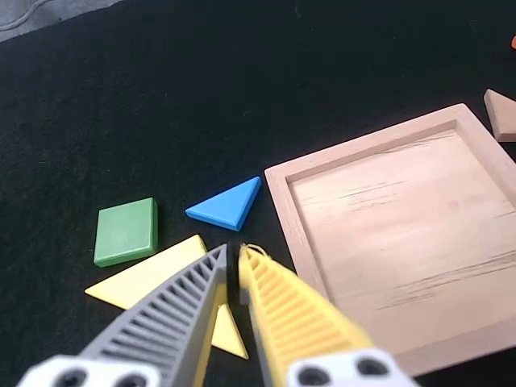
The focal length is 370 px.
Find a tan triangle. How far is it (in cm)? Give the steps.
Pixel: (504, 115)
Endpoints: (499, 94), (499, 142)
Apparent size = 142 − 94 = 48 px
Actual size ≈ 2.6 cm
Depth = focal length × actual size ÷ apparent size = 370 × 2.6 ÷ 48 = 20.0 cm
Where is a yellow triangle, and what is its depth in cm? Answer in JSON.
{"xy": [149, 278], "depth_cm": 18.6}
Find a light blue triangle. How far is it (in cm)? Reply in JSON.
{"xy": [227, 206], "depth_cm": 20.1}
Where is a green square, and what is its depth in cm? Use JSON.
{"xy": [126, 230], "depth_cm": 20.4}
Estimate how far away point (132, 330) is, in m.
0.088
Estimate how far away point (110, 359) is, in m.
0.077
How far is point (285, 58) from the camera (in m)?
0.264
